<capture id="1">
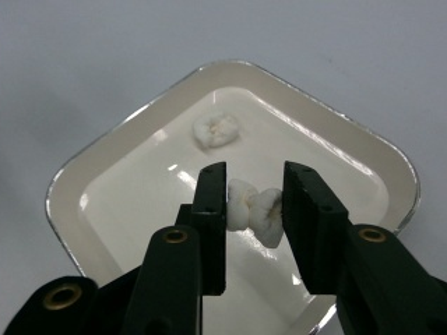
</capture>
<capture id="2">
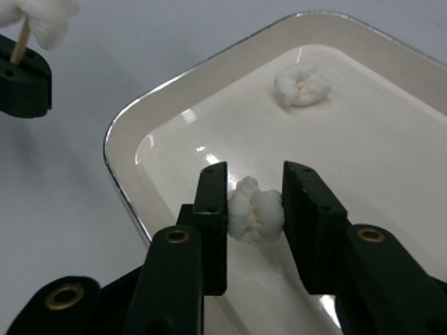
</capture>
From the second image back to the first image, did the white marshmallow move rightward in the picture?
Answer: No
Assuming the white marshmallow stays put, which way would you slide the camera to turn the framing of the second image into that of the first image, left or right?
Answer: Right
